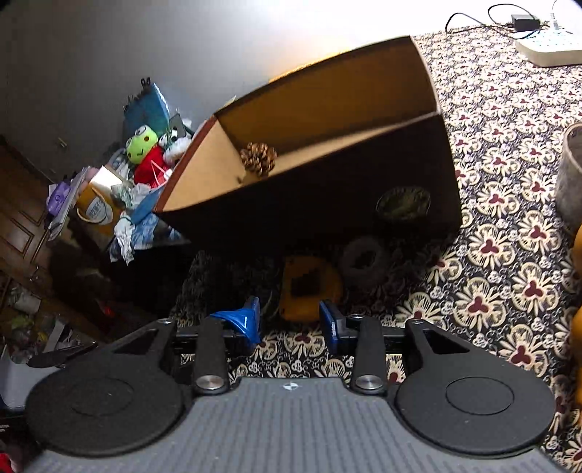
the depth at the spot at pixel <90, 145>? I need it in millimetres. about 1062 mm
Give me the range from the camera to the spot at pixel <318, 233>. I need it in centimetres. about 24.4 cm
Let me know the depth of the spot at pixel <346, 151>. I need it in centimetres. about 15.5 cm
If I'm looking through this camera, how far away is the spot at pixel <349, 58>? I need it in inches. about 10.7 in
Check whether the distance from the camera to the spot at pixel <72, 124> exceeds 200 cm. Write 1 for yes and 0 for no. 0
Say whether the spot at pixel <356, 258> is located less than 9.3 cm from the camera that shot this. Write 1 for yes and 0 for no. 0
